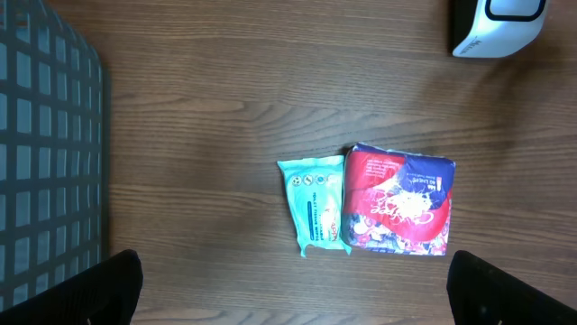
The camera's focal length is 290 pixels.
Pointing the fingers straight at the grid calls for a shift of 213 mm left and 34 mm up.
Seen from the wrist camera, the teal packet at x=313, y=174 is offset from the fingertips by 30 mm right.
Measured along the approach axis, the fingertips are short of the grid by 198 mm.
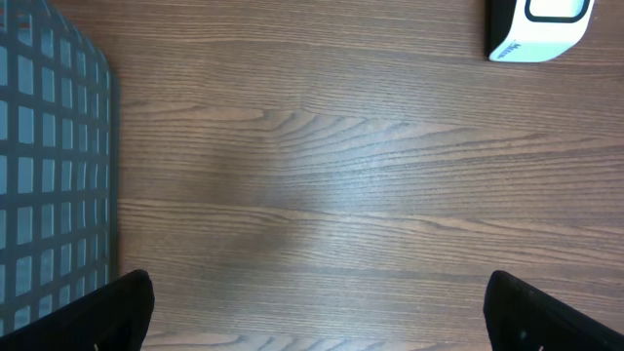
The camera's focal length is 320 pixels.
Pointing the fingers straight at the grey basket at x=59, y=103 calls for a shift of 214 mm left and 11 mm up.
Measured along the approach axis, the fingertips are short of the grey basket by 194 mm.
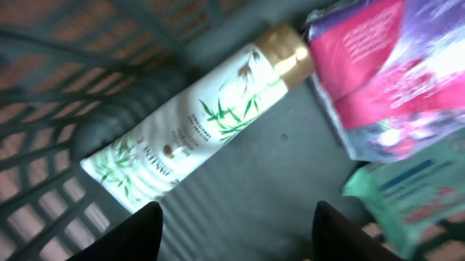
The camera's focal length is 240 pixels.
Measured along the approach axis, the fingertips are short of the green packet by 84 mm.
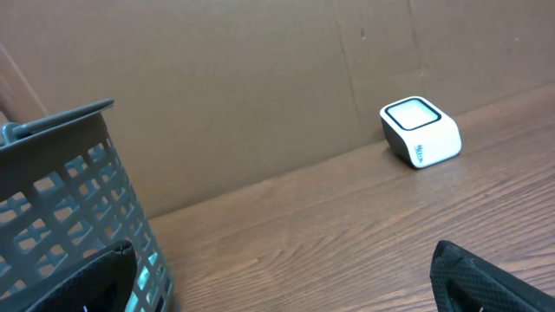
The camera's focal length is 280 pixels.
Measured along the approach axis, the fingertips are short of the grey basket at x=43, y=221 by 96 mm.
